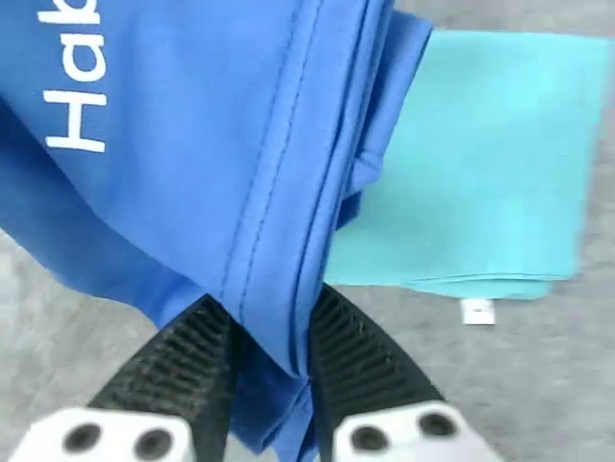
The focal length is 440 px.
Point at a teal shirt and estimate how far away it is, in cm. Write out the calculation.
Position in the image: (481, 153)
Edges: (447, 294), (492, 32)
Size in the image = sqrt((492 - 447)^2 + (294 - 32)^2) = 266 px
Actual size: about 14.3 cm
Distance from the camera = focal length * actual size / size in the image = 440 * 14.3 / 266 = 23.7 cm
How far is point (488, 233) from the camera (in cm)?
24.1
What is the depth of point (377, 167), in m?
0.102
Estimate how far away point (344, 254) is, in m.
0.245
